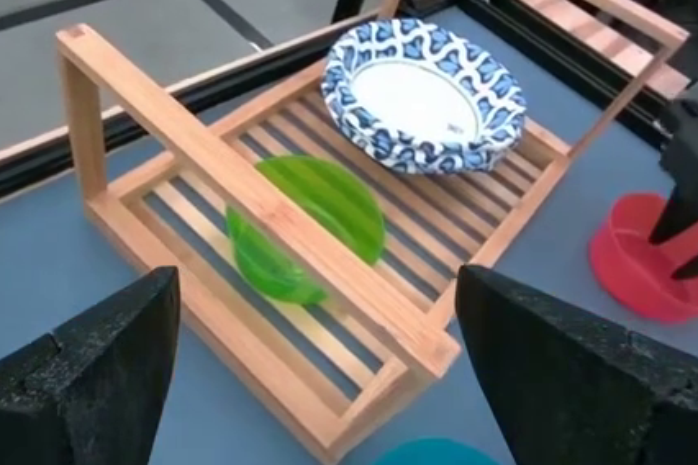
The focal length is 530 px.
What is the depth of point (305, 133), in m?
0.513
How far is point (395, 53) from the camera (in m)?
0.552
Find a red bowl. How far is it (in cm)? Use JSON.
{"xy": [633, 264], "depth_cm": 43.7}
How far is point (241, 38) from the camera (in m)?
2.236
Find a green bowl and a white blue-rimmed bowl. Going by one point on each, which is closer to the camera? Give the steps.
Green bowl: pixel (317, 182), depth ~ 44.1 cm
White blue-rimmed bowl: pixel (425, 102), depth ~ 53.5 cm
Depths: 44.1 < 53.5
Answer: green bowl
